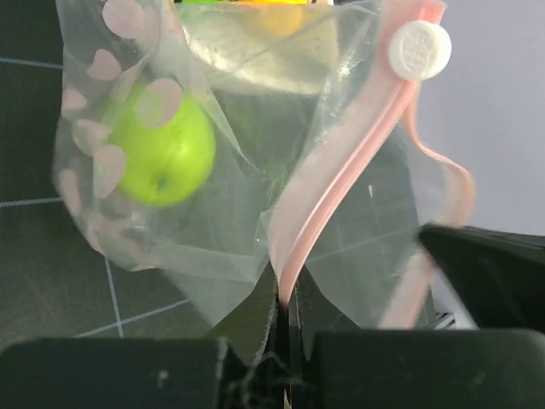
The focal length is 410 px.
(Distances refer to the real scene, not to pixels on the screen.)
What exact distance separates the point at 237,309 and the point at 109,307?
27.7 centimetres

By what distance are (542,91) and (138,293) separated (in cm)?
65.5

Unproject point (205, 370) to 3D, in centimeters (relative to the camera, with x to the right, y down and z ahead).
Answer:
(-0.5, 1.3, 3.2)

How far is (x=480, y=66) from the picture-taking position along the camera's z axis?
679 mm

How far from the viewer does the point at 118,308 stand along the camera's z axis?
1.120ft

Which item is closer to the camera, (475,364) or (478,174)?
(475,364)

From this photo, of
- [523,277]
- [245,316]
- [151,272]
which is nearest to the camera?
[245,316]

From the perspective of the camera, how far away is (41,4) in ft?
1.116

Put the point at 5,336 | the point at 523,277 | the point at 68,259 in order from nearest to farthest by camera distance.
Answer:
the point at 523,277 < the point at 5,336 < the point at 68,259

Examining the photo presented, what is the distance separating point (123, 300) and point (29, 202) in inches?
4.11

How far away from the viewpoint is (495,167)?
2.225 feet

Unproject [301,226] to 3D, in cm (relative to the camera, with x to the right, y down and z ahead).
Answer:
(0.8, 0.6, 11.3)

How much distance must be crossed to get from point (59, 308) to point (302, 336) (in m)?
0.291

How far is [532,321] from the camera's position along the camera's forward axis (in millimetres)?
207

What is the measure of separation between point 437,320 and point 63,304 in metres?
0.651

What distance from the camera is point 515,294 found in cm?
21.0

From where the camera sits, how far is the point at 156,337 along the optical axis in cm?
36.1

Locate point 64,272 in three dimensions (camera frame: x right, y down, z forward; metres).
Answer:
(-0.160, 0.052, 0.318)

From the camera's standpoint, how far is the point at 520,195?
2.147 feet

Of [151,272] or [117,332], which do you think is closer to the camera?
[117,332]

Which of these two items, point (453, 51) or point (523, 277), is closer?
point (523, 277)

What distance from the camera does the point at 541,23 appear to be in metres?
0.611

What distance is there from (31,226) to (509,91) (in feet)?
2.286
